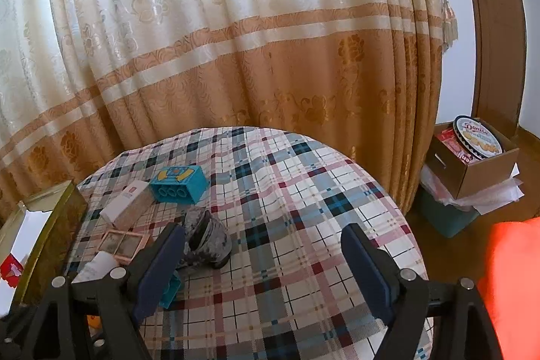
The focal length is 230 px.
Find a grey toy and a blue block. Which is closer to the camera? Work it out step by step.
Grey toy: pixel (207, 245), depth ≈ 17.6 cm
Blue block: pixel (184, 184), depth ≈ 25.5 cm
Comparison: 17.6 < 25.5
Closer: grey toy
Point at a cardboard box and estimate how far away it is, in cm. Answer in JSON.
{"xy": [452, 169], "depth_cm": 57.5}
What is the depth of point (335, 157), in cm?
26.7
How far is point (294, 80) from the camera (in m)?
0.551
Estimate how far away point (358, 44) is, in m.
0.517
